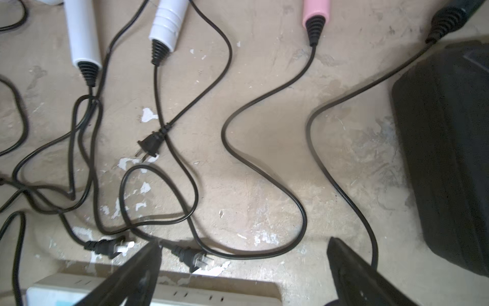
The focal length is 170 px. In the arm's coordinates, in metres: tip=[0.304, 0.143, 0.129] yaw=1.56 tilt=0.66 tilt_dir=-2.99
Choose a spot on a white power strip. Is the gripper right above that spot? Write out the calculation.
White power strip: at (62, 289)
Going straight down, the gripper lands at: (256, 215)
Gap right in the picture ≈ -0.223 m
Gap up in the picture ≈ -0.078 m
Picture right, in the arm's axes = (cos(yaw), sin(yaw)) = (cos(1.56), sin(1.56)) = (0.011, 1.000)
Picture up, in the arm's axes = (-sin(yaw), cos(yaw)) = (-1.000, 0.011)
Move = gap right × picture right + gap up × picture up = -0.223 × (0.011, 1.000) + (-0.078) × (-1.000, 0.011) = (0.076, -0.224) m
New position = tip + move = (0.304, 0.143) + (0.076, -0.224) = (0.380, -0.081) m
Distance to move = √(0.076² + (-0.224)²) = 0.237 m
Lined up (within 0.02 m)? 0.237 ≥ 0.02, so no
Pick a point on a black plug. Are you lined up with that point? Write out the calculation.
Black plug: at (109, 247)
Going straight down, the gripper lands at: (256, 215)
Gap right in the picture ≈ -0.172 m
Gap up in the picture ≈ -0.035 m
Picture right, in the arm's axes = (cos(yaw), sin(yaw)) = (cos(1.56), sin(1.56)) = (0.011, 1.000)
Picture up, in the arm's axes = (-sin(yaw), cos(yaw)) = (-1.000, 0.011)
Move = gap right × picture right + gap up × picture up = -0.172 × (0.011, 1.000) + (-0.035) × (-1.000, 0.011) = (0.033, -0.172) m
New position = tip + move = (0.304, 0.143) + (0.033, -0.172) = (0.337, -0.029) m
Distance to move = √(0.033² + (-0.172)²) = 0.175 m
Lined up (within 0.02 m)? 0.175 ≥ 0.02, so no
